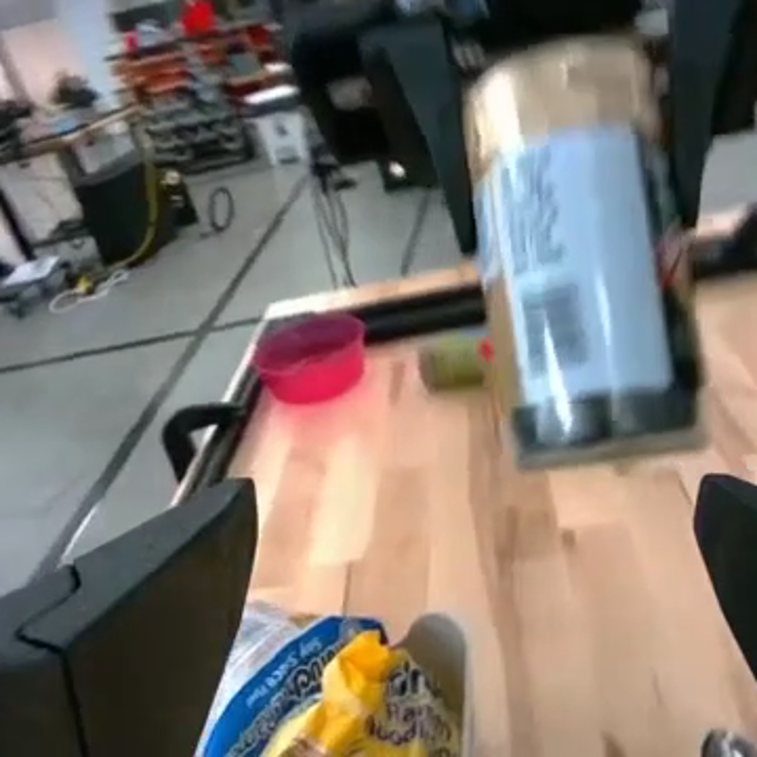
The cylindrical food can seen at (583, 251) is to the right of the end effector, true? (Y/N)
Y

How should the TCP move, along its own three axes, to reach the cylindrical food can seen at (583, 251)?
right 33 mm, up 28 mm, forward 81 mm

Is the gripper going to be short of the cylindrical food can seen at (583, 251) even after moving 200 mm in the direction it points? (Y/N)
N

